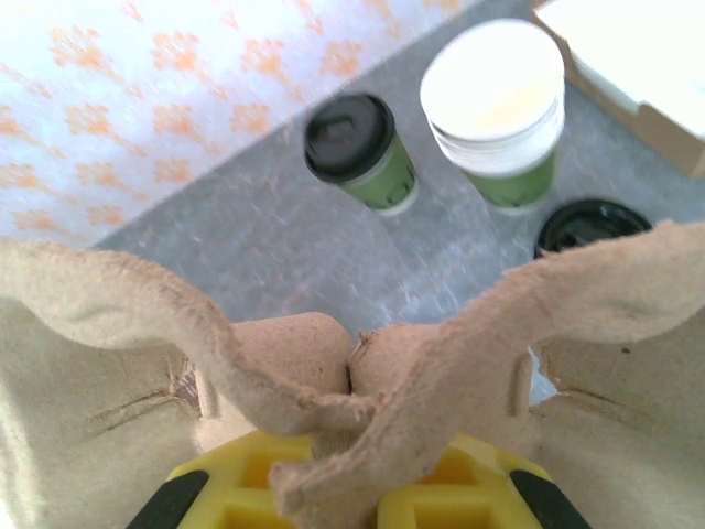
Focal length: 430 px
Prompt: Looking at this photo, what's the depth of the point at (x=592, y=217)? Round it. Answer in a sentence.
Response: As far as I can tell, the point at (x=592, y=217) is 34 centimetres from the camera.

Prompt: how far apart the point at (x=421, y=77) and the point at (x=492, y=107)
Round it. Reply in plain English.
Response: Straight-line distance, the point at (x=421, y=77) to the point at (x=492, y=107): 26 centimetres.

Prompt: Which is further off, the point at (x=31, y=141) or the point at (x=492, y=107)? Answer in a sentence.
Response: Between the point at (x=31, y=141) and the point at (x=492, y=107), the more distant from the lens is the point at (x=31, y=141).

Prompt: How far away from the viewer does the point at (x=678, y=127) sit? Round it. Answer in a sentence.
Response: The range from the camera to the point at (x=678, y=127) is 32 centimetres.

Prompt: Which sits further from the lens, the point at (x=421, y=77) or the point at (x=184, y=206)? Answer in a sentence.
Response: Seen from the camera, of the point at (x=184, y=206) and the point at (x=421, y=77) the further one is the point at (x=184, y=206).

Prompt: the depth at the point at (x=381, y=215)? Round it. Answer in a sentence.
Response: The distance from the camera to the point at (x=381, y=215) is 47 centimetres.

